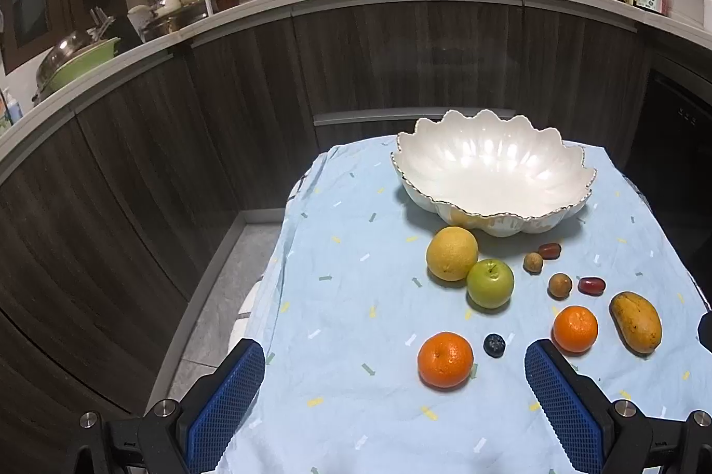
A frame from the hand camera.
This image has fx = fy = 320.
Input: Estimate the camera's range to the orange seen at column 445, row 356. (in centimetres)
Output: ~24.3 centimetres.
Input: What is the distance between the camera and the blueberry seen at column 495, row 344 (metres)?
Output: ~0.271 metres.
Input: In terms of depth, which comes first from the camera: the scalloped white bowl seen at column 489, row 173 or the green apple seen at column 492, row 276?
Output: The green apple.
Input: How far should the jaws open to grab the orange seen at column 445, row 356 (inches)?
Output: ~1.8 inches.
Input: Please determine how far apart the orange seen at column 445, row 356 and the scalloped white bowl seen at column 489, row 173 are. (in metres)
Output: ~0.328 metres.
